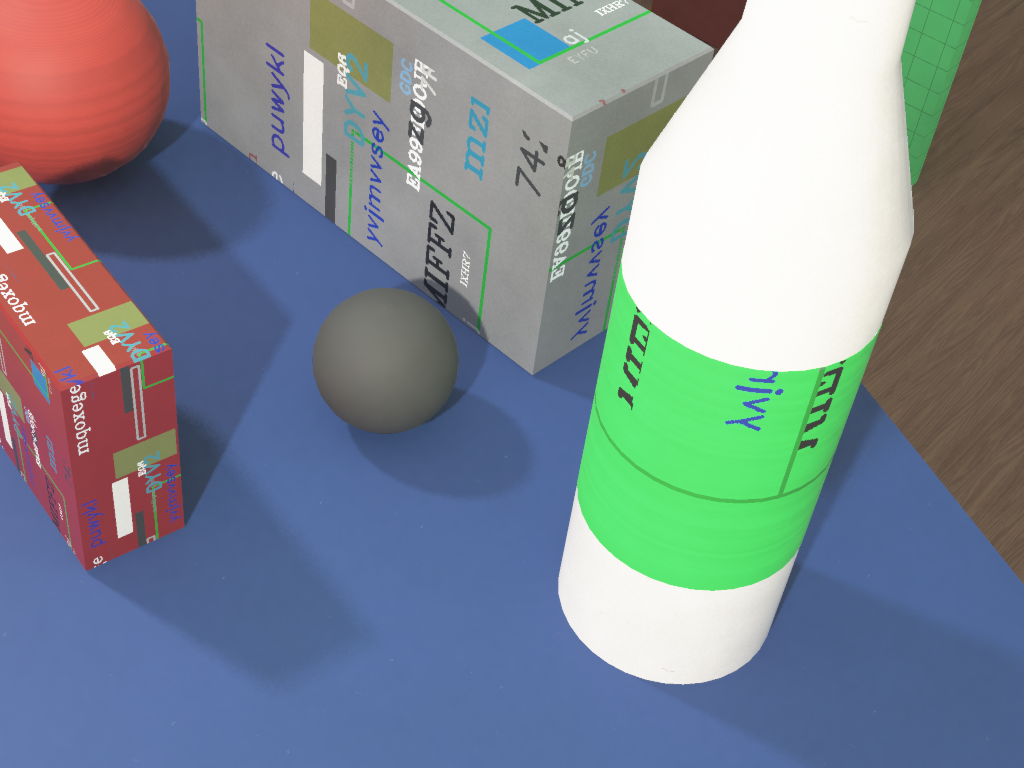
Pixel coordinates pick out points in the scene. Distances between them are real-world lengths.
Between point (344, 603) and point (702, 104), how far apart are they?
17.6 centimetres

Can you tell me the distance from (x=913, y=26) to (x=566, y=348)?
1.98 m

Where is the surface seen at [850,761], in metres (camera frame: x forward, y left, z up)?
(0.392, -0.087, -0.097)

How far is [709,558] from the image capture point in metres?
0.37

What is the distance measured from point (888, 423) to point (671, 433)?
162 millimetres

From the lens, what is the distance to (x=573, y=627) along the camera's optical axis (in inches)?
16.24

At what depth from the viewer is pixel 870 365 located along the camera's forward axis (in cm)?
215.8

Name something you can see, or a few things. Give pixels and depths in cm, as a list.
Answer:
- ball (385, 360): 42.8 cm

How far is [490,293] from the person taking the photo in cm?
47.8

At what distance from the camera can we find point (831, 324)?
317mm

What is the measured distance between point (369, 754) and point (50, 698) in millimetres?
81

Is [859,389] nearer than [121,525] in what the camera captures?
No

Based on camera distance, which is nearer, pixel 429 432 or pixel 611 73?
pixel 611 73

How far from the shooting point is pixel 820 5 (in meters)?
0.28

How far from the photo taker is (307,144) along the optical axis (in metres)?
0.52

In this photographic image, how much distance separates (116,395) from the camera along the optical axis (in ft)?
1.23

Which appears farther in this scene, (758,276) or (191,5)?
(191,5)

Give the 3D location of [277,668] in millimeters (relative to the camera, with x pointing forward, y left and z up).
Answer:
(395, 60, -73)
